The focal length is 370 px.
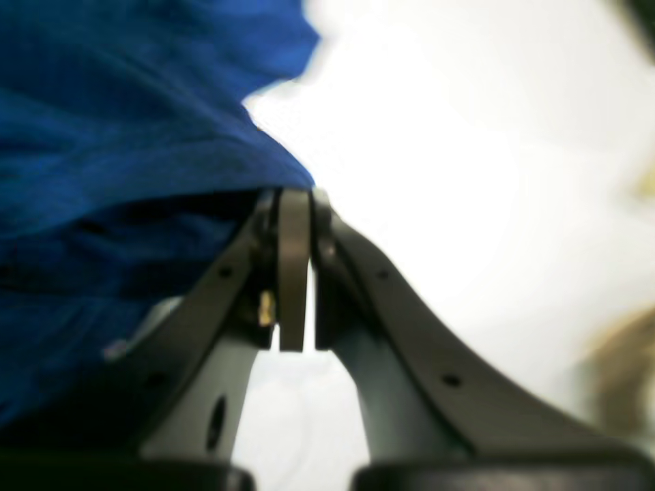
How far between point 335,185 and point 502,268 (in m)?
0.17

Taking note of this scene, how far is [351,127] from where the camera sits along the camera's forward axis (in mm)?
270

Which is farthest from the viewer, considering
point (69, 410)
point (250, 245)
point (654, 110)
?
point (654, 110)

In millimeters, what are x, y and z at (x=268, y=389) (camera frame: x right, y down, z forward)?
(-45, 109, 281)

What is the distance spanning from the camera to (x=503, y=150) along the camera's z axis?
31.1 centimetres

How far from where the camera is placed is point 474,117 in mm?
299

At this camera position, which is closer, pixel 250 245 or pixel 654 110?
pixel 250 245

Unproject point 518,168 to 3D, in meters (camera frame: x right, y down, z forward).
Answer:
(0.156, -0.064, 0.318)

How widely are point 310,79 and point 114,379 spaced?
0.796 ft

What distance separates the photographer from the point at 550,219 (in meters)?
0.34

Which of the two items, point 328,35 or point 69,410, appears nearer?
point 69,410

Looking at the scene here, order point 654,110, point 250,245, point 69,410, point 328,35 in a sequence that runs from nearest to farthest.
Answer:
point 69,410 < point 250,245 < point 328,35 < point 654,110

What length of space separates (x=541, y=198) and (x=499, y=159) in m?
0.06

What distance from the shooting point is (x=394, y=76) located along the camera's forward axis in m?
0.27

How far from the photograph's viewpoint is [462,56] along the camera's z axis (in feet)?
0.94

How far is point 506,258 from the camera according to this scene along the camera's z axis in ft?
1.08

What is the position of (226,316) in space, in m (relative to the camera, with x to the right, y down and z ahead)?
(-0.020, 0.014, 0.071)

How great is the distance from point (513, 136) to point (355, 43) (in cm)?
15.0

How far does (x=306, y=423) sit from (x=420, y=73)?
0.28 metres

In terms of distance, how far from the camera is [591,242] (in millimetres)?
355

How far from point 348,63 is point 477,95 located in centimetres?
10.7

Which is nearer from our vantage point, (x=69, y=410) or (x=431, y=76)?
(x=69, y=410)

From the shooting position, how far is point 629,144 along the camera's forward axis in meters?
0.35
